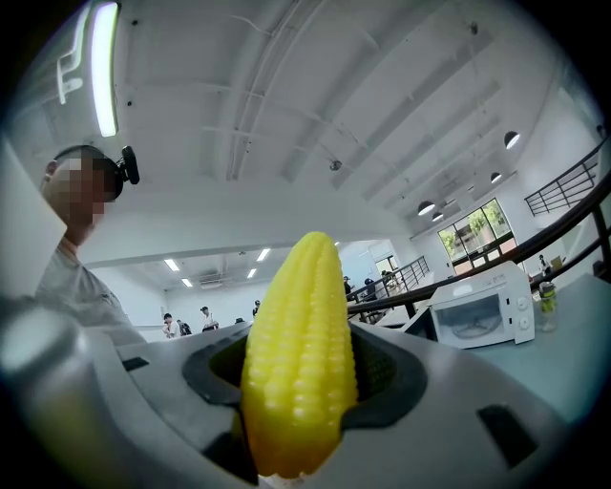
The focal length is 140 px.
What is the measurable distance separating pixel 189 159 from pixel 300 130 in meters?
1.813

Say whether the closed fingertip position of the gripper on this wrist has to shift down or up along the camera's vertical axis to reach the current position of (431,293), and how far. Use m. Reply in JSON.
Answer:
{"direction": "down", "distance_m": 0.222}

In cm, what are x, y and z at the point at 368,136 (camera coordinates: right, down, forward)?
(137.4, -241.7, 249.3)

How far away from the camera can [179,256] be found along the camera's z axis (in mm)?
1559

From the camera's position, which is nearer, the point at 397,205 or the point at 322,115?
the point at 322,115

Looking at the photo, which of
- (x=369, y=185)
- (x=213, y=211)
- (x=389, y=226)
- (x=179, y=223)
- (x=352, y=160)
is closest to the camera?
(x=179, y=223)

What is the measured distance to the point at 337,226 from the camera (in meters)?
3.205

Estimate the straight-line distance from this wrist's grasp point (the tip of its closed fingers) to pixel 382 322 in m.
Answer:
3.694

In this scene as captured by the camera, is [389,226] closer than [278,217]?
No

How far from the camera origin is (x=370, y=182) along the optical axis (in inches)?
154.12

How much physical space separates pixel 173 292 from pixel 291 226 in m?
5.774

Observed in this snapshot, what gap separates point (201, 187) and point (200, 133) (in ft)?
2.654

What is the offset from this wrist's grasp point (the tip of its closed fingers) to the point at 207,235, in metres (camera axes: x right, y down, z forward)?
(-1.304, -0.230, 1.622)

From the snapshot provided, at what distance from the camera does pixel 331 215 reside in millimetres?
3247

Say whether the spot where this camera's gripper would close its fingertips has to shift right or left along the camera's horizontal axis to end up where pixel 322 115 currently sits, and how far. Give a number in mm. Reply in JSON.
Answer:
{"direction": "right", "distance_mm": 282}

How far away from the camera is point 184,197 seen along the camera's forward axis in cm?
170.4

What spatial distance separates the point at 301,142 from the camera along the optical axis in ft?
7.256

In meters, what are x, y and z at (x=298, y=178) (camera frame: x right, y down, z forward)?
(-0.148, -1.565, 3.015)

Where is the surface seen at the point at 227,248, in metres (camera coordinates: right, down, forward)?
(-1.070, 0.003, 1.861)

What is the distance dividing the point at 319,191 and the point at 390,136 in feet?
6.968

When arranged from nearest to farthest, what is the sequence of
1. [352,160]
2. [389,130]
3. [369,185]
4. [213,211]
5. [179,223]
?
[179,223], [213,211], [389,130], [352,160], [369,185]

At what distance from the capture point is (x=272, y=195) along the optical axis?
2522mm

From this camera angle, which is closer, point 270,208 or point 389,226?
point 270,208

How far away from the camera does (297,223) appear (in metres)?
2.616

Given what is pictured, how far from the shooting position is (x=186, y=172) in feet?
5.911

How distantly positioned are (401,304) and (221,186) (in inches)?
107.18

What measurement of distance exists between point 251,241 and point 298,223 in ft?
3.153
